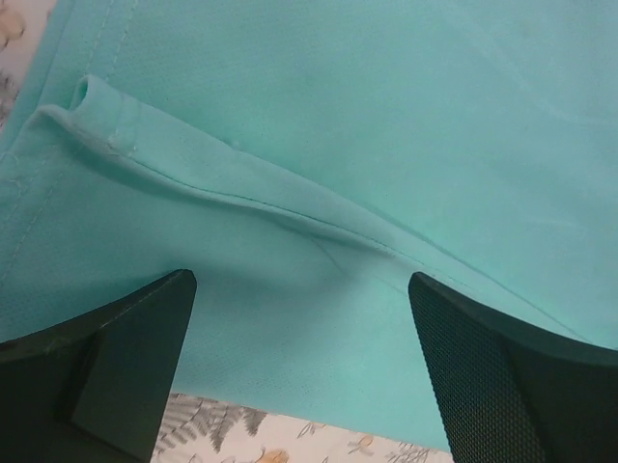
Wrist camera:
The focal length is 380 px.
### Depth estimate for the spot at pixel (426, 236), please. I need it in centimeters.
18.2

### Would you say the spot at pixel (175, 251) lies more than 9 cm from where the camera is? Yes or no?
Yes.

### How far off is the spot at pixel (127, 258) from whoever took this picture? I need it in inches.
5.5

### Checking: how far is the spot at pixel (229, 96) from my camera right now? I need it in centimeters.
13.4

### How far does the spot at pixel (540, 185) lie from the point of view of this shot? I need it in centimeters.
19.5

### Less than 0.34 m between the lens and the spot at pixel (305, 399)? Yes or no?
Yes.

